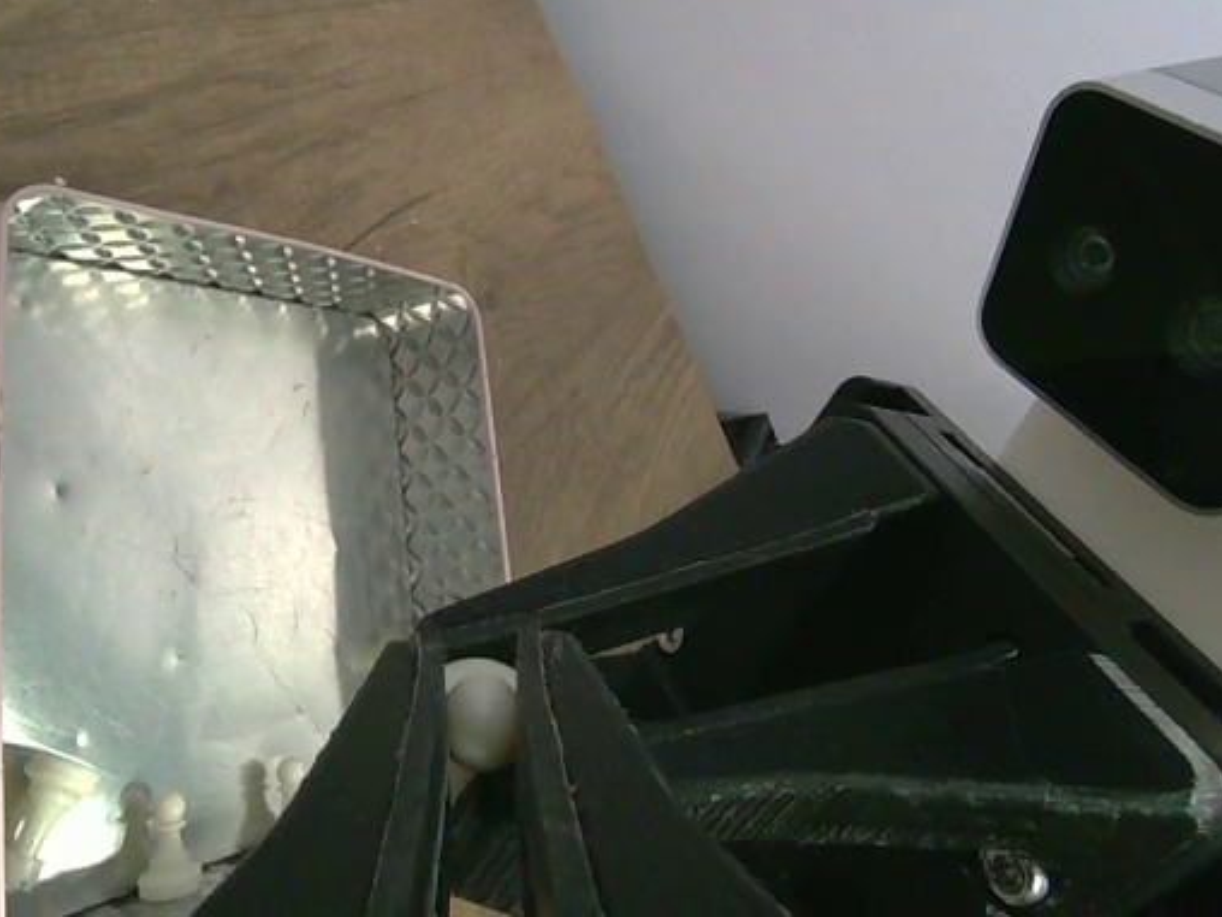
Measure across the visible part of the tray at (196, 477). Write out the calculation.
True size ≈ 17.4 cm
Opposite edges: (194, 849), (211, 224)
Apparent size = sqrt((211 - 194)^2 + (849 - 224)^2) = 625 px
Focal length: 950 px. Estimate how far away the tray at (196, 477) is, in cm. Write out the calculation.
Depth = focal length * true size / apparent size = 950 * 17.4 / 625 = 26.4 cm
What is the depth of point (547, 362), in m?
0.454
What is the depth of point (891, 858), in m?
0.116
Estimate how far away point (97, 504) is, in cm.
25.9
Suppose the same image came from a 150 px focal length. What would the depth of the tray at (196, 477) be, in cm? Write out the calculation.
Depth = focal length * true size / apparent size = 150 * 17.4 / 625 = 4.2 cm
